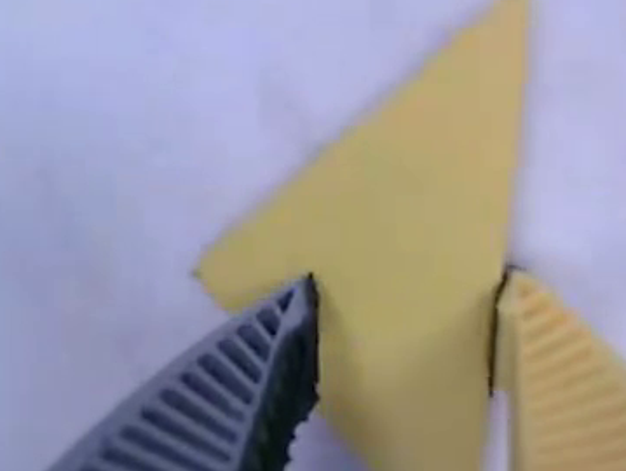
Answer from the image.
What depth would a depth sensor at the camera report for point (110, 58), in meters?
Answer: 0.121 metres.
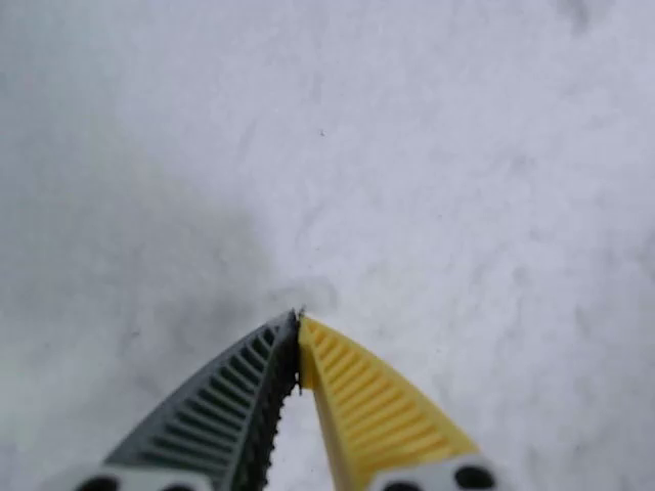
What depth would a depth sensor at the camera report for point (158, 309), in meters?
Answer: 0.139 metres.
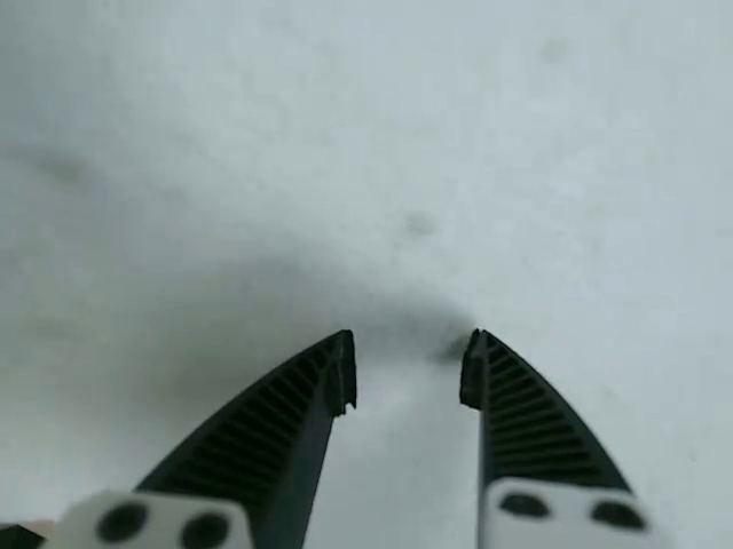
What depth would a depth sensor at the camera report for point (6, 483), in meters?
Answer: 0.154 metres.
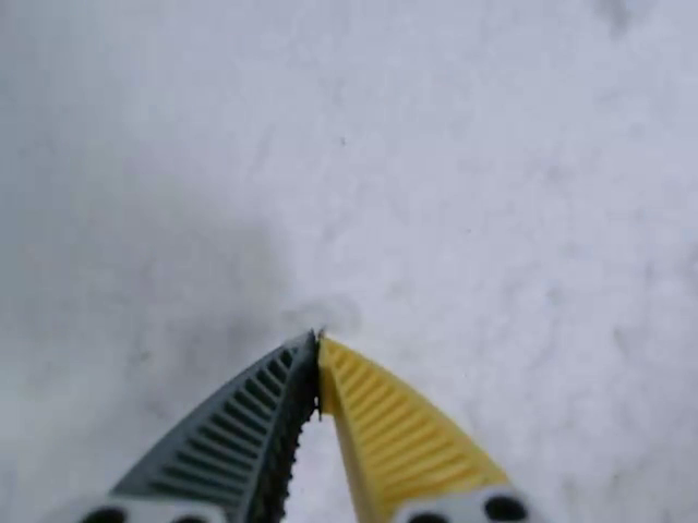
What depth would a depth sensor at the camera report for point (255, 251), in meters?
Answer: 0.142 metres.
